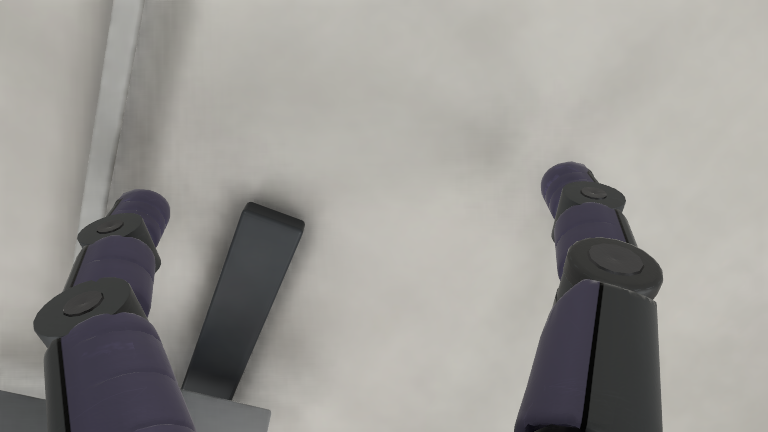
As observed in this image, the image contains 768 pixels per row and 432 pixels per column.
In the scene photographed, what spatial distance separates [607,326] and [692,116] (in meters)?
0.141

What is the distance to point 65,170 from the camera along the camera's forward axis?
5.91 inches

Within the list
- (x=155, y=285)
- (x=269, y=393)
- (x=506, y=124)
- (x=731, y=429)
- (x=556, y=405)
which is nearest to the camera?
(x=556, y=405)

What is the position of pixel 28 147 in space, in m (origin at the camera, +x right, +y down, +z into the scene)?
(-0.136, -0.026, 0.145)

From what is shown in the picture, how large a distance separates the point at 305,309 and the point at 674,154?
0.602 ft

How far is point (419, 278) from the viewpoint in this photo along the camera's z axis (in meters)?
0.186

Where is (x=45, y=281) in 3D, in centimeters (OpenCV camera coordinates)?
(-15.3, 3.0, 17.1)

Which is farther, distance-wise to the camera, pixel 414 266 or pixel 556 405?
pixel 414 266

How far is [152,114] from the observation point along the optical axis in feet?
0.470

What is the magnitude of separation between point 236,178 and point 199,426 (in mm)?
109

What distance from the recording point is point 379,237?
17.4 centimetres

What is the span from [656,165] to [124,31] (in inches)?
8.29

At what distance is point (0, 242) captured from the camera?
16.1 centimetres

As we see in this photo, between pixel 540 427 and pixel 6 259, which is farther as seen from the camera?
pixel 6 259

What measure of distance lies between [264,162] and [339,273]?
2.45 inches

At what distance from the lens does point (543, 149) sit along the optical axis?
0.528ft

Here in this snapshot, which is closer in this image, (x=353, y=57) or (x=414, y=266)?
(x=353, y=57)

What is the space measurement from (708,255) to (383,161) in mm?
174

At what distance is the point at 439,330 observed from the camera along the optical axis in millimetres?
201

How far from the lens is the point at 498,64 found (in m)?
0.145

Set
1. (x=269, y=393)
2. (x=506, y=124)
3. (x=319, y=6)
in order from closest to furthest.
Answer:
(x=319, y=6), (x=506, y=124), (x=269, y=393)

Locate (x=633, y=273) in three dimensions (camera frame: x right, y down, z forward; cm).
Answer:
(5.3, 1.2, 8.1)

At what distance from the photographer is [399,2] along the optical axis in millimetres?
133
